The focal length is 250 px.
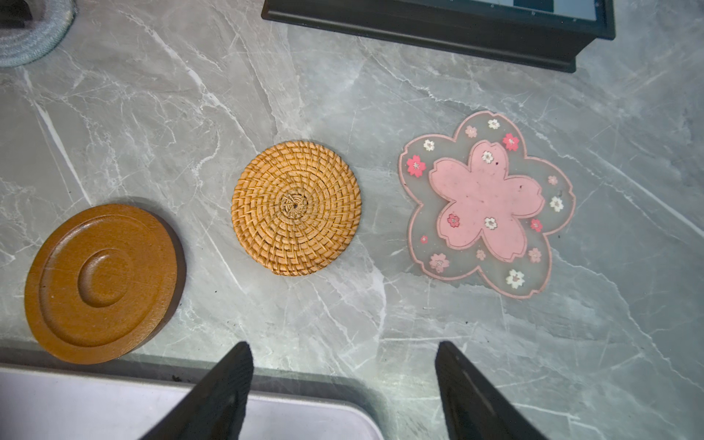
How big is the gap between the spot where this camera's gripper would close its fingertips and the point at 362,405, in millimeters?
121

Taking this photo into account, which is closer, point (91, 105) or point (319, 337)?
point (319, 337)

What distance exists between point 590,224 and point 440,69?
188 mm

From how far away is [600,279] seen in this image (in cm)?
20.6

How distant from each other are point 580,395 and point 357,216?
21.3 cm

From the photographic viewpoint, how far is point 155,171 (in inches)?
8.46

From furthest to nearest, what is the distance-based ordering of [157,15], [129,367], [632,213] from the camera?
1. [157,15]
2. [632,213]
3. [129,367]

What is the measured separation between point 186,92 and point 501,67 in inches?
12.02

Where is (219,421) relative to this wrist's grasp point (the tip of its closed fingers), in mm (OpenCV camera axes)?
(-38, 7, -21)

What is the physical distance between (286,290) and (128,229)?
0.134 m

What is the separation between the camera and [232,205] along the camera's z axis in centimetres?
20.5

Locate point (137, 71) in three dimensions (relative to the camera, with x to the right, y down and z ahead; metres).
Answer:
(-0.196, -0.126, 0.233)

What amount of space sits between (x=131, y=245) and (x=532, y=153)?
0.351 m

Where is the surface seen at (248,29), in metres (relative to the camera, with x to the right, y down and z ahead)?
(-0.095, -0.173, 0.246)

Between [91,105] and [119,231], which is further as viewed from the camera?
[91,105]

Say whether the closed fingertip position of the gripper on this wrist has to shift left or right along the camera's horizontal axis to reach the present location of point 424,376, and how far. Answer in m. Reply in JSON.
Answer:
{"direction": "right", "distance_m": 0.061}

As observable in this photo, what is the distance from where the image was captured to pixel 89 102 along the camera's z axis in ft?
0.740

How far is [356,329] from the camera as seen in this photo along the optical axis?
19.4cm

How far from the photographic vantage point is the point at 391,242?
20.8cm

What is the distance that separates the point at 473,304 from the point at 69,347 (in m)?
0.304

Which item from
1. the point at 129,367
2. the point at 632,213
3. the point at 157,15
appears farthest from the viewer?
the point at 157,15

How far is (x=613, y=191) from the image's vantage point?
22.2 cm

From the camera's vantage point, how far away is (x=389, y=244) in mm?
208

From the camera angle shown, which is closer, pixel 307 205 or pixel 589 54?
pixel 307 205

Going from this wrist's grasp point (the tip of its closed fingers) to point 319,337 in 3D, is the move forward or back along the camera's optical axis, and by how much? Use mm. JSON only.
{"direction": "forward", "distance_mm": 97}

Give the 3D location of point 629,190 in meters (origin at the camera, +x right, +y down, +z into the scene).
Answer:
(0.257, -0.020, 0.222)

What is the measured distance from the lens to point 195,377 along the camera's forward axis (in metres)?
0.185
